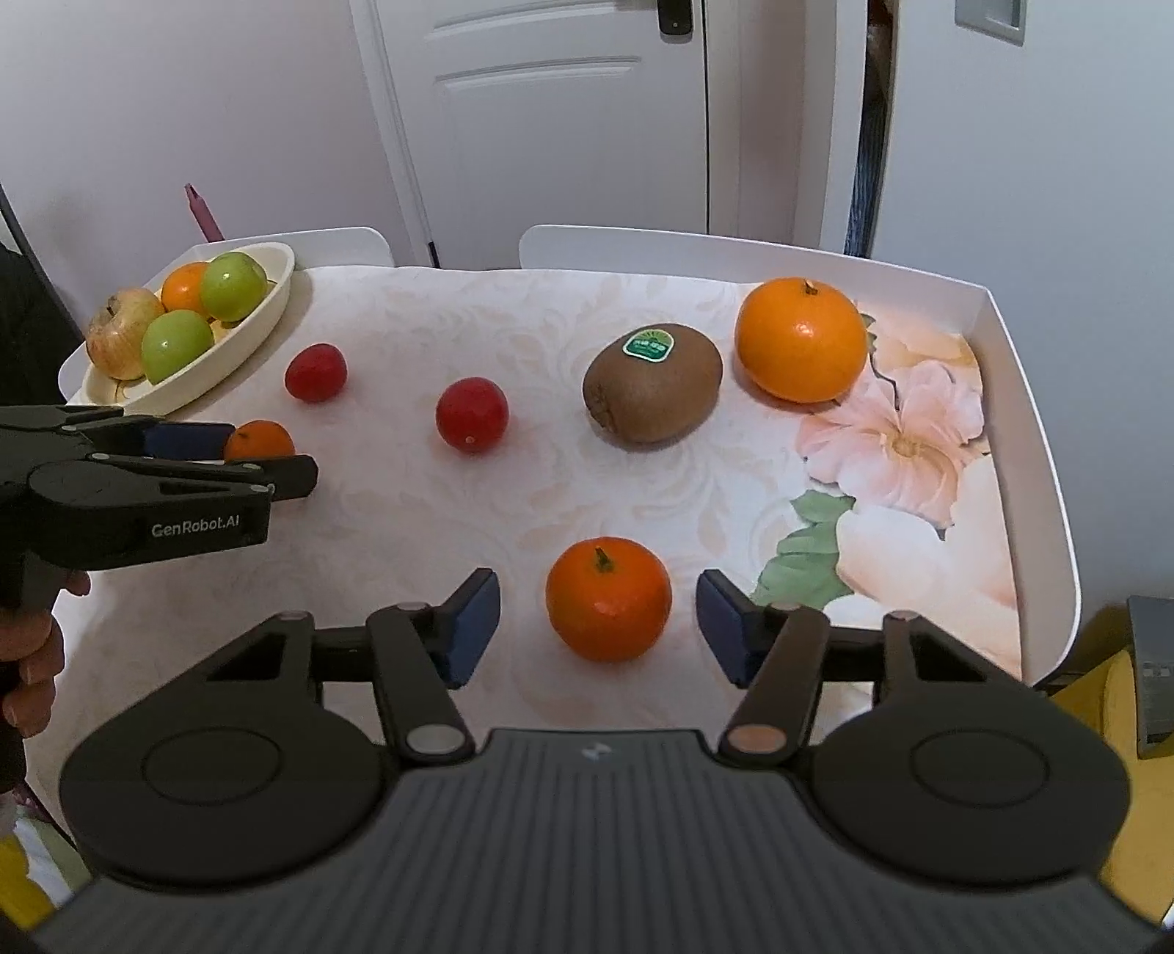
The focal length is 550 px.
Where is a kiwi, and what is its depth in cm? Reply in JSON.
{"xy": [650, 385], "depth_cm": 20.6}
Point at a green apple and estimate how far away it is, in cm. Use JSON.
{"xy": [177, 339], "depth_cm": 25.8}
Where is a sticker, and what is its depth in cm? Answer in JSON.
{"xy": [654, 343], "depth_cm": 21.4}
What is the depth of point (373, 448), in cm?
24.2
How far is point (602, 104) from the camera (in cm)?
99.4
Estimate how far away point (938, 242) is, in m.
0.287
